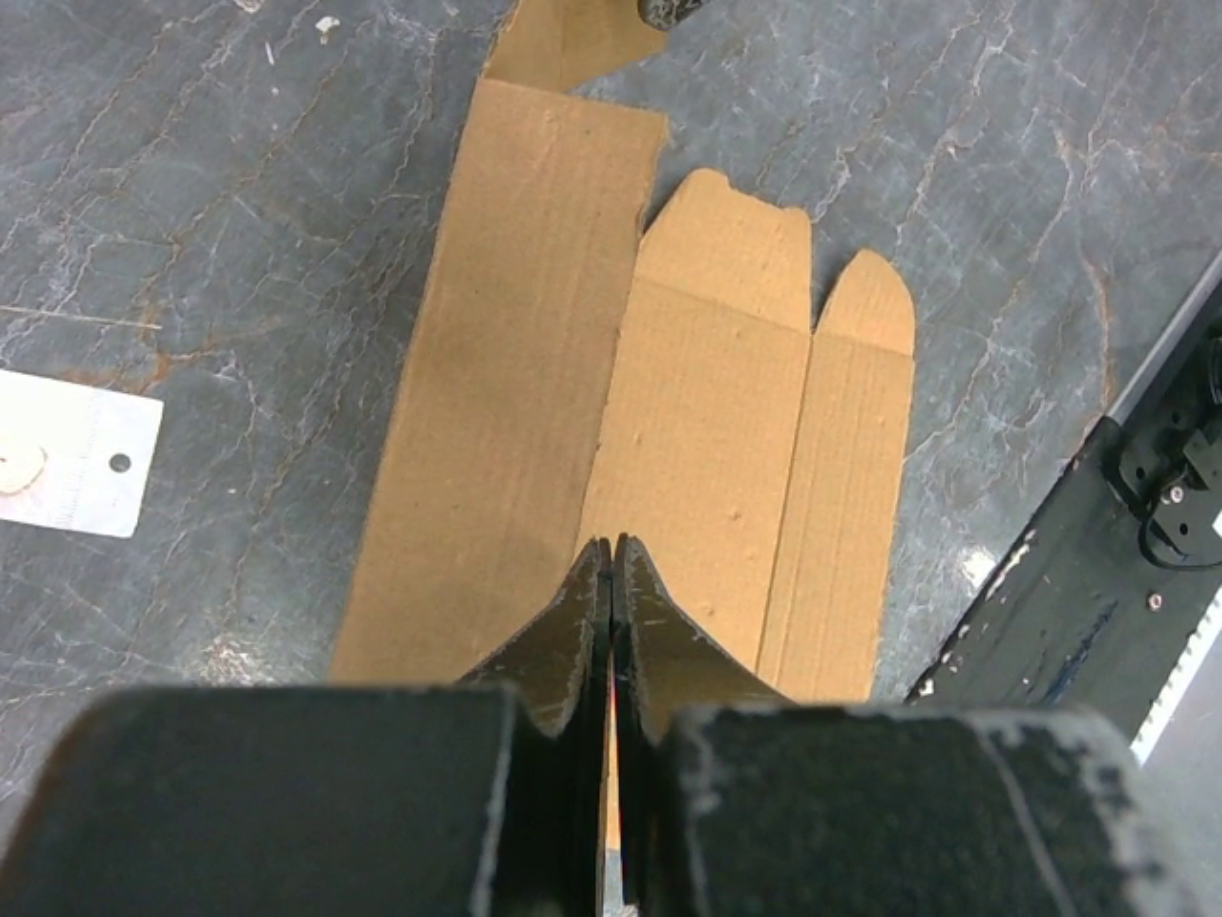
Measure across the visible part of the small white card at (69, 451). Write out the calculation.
Actual size: about 4.4 cm
Opposite edges: (55, 527), (82, 386)
Size in the image = sqrt((82 - 55)^2 + (527 - 386)^2) = 144 px
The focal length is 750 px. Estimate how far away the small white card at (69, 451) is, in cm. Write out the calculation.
Distance from the camera = focal length * actual size / size in the image = 750 * 4.4 / 144 = 22.9 cm
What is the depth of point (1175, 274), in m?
0.402
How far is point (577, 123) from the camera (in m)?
0.188
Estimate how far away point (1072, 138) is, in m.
0.383
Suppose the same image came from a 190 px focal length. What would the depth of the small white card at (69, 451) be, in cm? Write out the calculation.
Distance from the camera = focal length * actual size / size in the image = 190 * 4.4 / 144 = 5.8 cm
